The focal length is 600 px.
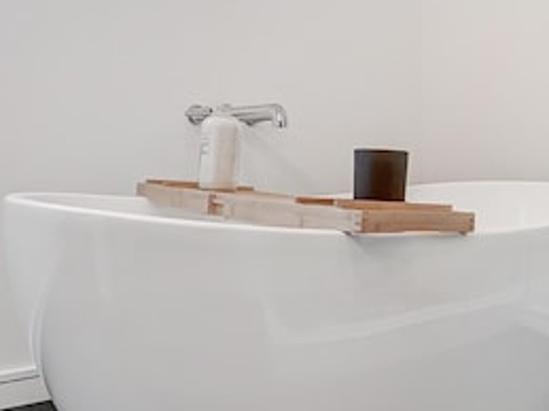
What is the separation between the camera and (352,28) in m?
2.10

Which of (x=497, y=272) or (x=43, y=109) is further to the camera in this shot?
(x=43, y=109)

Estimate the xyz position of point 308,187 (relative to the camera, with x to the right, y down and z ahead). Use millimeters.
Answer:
(112, -69, 2019)

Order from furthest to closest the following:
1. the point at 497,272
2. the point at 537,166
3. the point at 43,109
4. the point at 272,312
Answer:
1. the point at 537,166
2. the point at 43,109
3. the point at 497,272
4. the point at 272,312

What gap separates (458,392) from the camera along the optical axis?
98 cm

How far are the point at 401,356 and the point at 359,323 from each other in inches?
3.9

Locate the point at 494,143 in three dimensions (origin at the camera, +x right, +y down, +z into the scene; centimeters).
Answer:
(75, -22, 206)

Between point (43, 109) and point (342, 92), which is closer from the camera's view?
point (43, 109)

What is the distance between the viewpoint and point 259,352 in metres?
0.80

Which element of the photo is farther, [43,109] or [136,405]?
[43,109]

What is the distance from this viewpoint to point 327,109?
2.06 metres

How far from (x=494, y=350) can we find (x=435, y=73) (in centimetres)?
147

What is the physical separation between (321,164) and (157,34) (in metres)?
0.71

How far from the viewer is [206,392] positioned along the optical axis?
0.82m

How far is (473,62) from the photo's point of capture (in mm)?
2113

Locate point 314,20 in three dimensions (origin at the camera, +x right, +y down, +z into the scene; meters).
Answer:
(0.14, -0.65, 2.01)

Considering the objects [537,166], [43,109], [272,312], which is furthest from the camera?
[537,166]

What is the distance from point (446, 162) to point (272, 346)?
1.60m

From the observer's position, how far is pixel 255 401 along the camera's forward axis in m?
0.82

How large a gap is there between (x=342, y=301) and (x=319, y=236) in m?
0.10

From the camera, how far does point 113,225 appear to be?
2.59ft

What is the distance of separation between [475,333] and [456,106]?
4.56ft

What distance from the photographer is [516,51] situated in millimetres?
1973
